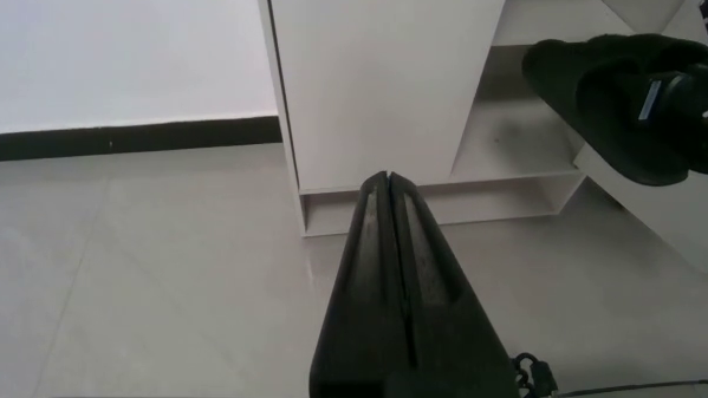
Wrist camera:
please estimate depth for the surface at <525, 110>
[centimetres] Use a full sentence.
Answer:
The distance from the camera to the surface at <525, 110> is 69.5 cm.
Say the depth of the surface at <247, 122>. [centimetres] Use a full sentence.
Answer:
The camera is separated from the surface at <247, 122> by 77.0 cm.
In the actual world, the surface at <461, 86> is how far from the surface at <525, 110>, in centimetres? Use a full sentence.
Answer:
The straight-line distance between the surface at <461, 86> and the surface at <525, 110> is 28.3 cm.
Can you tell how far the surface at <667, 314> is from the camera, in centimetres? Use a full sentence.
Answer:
The surface at <667, 314> appears at a camera distance of 64.5 cm.
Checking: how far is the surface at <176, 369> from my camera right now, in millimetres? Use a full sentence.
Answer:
Measured from the camera, the surface at <176, 369> is 570 mm away.
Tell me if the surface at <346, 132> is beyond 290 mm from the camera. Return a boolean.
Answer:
True
